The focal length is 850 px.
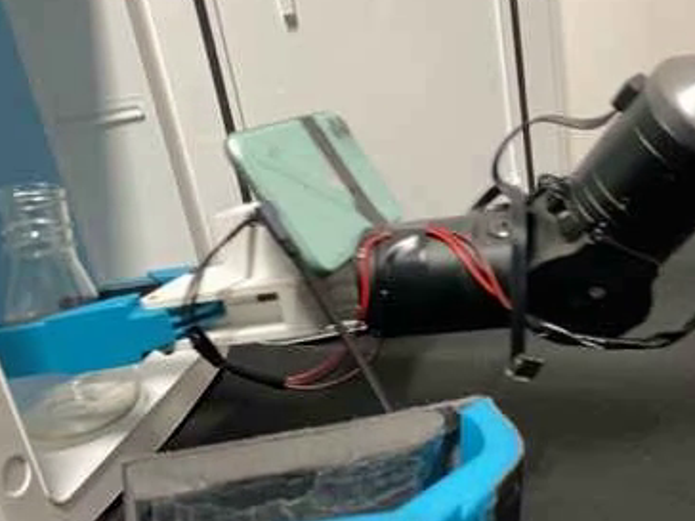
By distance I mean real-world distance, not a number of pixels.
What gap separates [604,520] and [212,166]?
0.354 metres

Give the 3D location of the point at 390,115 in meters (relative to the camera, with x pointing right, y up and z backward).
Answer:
(0.031, 0.101, -0.613)

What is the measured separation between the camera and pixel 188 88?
0.582 meters

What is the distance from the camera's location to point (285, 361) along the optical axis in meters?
0.612

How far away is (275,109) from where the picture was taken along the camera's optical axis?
1.957 ft

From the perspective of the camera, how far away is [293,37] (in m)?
0.587

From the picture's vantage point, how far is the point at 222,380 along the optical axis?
0.601 meters

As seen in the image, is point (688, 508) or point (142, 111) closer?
point (688, 508)

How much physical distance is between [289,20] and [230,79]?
55mm

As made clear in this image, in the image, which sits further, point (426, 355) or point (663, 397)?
point (426, 355)

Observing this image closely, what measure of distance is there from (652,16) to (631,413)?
1.461ft

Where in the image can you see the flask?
[35,252]

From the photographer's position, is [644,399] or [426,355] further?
[426,355]

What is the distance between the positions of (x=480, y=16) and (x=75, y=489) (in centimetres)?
40.5

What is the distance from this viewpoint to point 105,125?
58.3 centimetres

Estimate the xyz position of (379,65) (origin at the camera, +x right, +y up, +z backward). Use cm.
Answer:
(2.2, 13.3, -60.3)

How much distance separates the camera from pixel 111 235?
2.001 feet

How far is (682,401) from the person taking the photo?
18.09 inches
